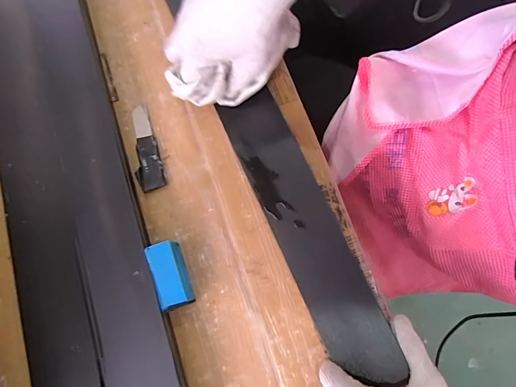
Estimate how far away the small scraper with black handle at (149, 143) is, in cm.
37.4
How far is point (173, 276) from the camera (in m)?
0.319
